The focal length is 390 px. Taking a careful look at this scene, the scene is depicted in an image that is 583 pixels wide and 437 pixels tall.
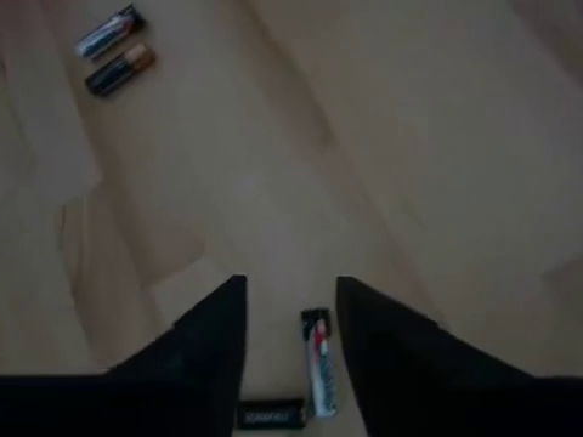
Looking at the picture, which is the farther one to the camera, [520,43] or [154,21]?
[154,21]

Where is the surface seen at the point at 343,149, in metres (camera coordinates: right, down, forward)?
(0.027, -0.037, 0.217)

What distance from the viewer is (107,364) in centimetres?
22.0

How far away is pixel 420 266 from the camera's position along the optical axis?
197mm

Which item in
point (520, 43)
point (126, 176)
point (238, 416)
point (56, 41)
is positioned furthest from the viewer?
point (56, 41)

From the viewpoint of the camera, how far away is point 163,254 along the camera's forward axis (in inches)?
8.93

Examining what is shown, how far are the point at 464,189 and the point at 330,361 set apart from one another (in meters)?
0.107

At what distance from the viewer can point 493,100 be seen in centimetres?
20.6

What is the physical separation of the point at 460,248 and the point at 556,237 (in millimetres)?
40

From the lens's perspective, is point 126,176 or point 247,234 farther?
point 126,176

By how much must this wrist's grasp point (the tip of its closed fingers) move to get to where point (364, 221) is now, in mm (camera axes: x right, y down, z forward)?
(37, -17, 97)

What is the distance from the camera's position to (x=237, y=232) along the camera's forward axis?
22.0cm

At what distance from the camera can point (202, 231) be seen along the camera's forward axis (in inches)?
8.84

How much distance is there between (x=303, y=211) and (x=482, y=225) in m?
0.087

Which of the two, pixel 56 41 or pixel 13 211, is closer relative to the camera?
pixel 13 211

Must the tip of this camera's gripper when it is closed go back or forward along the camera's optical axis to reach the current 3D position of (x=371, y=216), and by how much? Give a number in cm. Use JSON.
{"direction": "forward", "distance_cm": 9.7}

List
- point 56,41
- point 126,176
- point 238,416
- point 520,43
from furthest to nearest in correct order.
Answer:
point 56,41
point 126,176
point 520,43
point 238,416

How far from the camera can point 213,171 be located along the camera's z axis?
0.231 meters

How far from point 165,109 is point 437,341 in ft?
0.743

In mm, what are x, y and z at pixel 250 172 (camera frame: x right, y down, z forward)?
(-24, -26, 226)

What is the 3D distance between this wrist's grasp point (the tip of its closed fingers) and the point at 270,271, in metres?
0.103

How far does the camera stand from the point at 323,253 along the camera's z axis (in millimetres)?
208

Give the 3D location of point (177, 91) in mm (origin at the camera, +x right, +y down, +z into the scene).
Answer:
(-73, -82, 248)

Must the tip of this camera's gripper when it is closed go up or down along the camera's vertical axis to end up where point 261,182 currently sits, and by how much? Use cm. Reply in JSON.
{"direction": "up", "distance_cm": 3.9}

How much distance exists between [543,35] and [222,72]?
0.567ft

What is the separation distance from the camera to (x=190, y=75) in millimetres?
248

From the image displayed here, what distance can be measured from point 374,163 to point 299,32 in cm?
9.5
